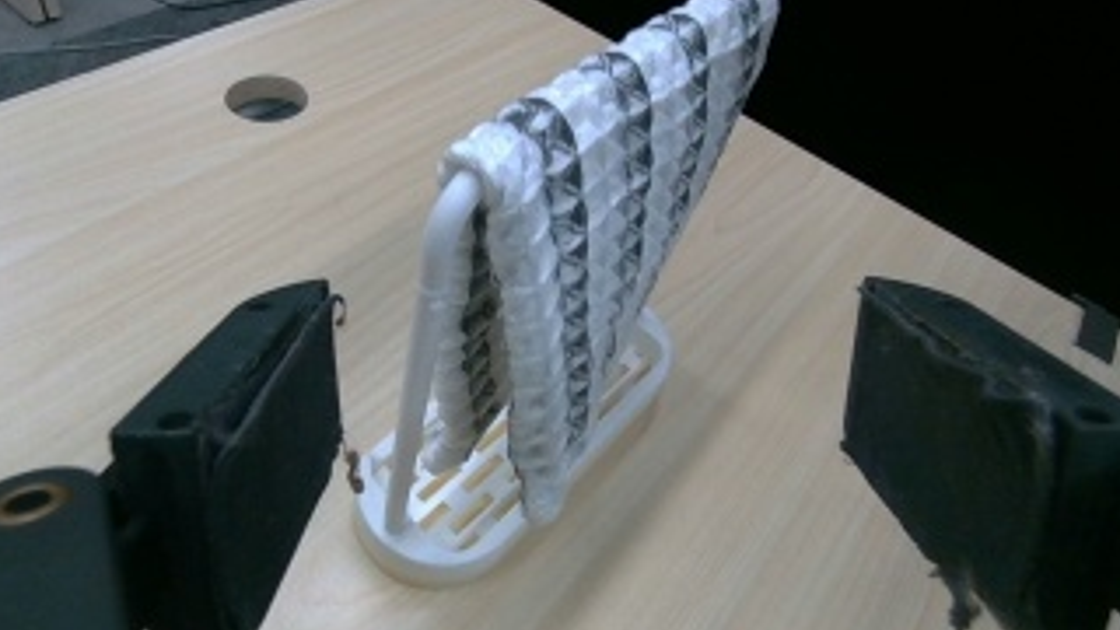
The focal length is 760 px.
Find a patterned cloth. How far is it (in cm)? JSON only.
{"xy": [593, 155], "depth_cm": 17.8}
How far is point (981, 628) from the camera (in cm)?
31.3
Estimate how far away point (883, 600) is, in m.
0.32
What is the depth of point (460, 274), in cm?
17.8
